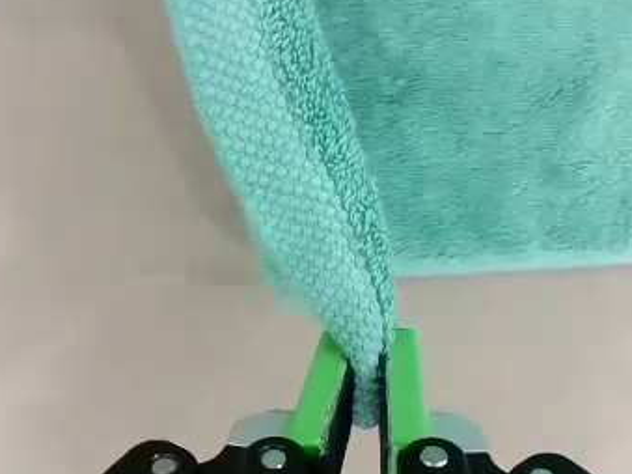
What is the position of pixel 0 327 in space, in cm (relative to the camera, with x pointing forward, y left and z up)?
(24.6, 12.4, -3.6)

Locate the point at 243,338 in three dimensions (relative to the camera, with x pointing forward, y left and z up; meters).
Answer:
(0.268, 0.029, -0.041)

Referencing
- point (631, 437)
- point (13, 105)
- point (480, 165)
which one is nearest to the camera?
point (13, 105)

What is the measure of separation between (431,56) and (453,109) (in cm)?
2.2

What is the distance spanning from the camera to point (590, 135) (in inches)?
10.36

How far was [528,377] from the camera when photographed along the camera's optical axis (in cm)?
30.7

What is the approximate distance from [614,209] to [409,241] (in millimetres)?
98

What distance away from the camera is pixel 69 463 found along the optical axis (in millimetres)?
276

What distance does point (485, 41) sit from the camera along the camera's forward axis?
24.0cm

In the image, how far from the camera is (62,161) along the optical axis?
0.228m

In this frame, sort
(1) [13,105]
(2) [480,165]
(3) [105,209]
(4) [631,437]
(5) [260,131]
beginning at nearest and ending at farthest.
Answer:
(5) [260,131] → (1) [13,105] → (3) [105,209] → (2) [480,165] → (4) [631,437]

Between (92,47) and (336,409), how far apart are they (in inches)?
6.09

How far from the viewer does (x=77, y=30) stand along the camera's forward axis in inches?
8.36

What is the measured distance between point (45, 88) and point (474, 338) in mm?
203

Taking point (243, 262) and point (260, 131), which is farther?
point (243, 262)

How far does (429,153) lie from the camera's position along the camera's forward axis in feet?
0.828

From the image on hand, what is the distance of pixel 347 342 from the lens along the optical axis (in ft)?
0.459

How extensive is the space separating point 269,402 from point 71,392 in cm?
8.3

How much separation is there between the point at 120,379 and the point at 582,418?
231 mm

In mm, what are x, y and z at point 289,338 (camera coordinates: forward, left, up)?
(272, 11, -41)

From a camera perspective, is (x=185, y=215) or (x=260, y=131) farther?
(x=185, y=215)

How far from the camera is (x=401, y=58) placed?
0.236m

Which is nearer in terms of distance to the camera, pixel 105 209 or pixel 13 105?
pixel 13 105
